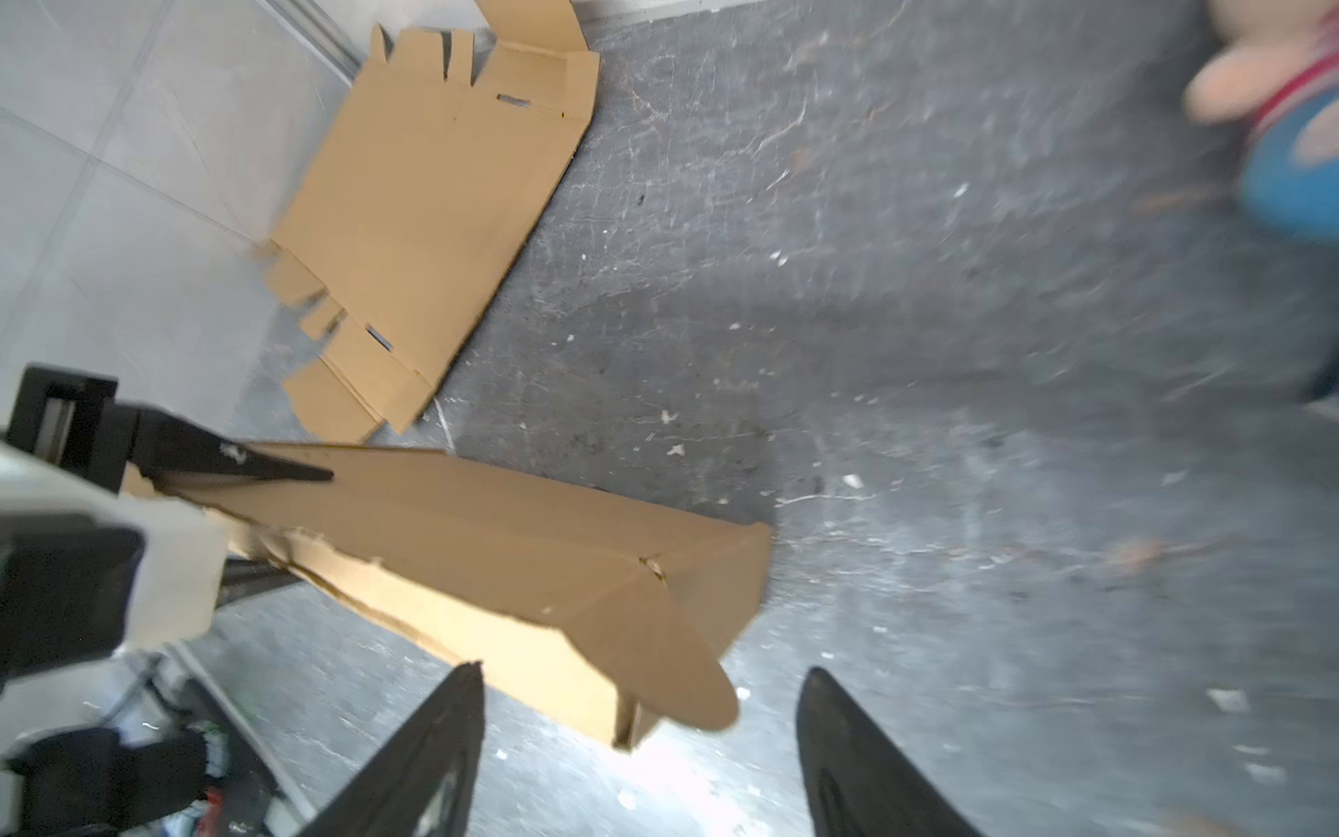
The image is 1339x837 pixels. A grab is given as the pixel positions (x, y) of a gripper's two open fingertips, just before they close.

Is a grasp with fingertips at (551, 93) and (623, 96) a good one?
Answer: Yes

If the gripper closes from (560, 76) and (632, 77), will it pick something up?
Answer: Yes

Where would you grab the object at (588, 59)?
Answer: [[558, 91], [616, 97]]

